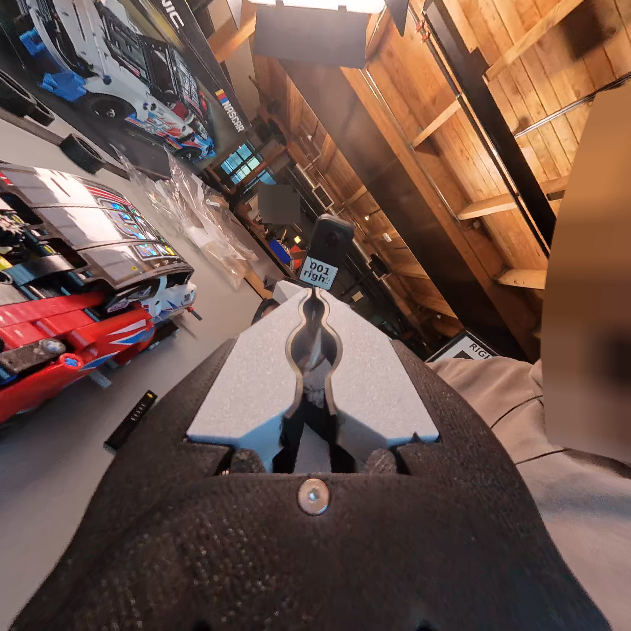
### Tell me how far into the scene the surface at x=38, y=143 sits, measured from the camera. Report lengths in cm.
30

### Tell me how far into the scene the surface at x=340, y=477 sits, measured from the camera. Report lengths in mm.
53

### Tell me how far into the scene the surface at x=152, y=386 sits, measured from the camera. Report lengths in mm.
191

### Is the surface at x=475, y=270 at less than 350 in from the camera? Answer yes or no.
yes

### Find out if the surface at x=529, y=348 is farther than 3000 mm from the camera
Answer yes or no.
yes

